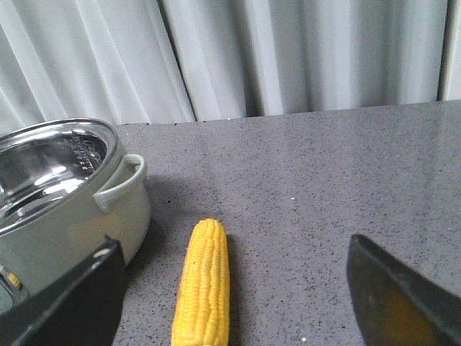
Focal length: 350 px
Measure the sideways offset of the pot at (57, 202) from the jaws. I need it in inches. It's 6.2in left.
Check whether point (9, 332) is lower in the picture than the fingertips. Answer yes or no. Yes.
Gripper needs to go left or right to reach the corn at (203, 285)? Left, no doubt.
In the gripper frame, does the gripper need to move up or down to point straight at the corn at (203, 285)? It's down in the gripper's frame.
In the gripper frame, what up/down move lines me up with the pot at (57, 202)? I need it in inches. Move the gripper 2.9in down.
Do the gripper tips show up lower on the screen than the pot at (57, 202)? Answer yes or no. Yes.
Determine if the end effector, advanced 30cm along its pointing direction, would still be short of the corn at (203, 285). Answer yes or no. No
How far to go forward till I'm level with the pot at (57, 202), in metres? Roughly 0.194m.
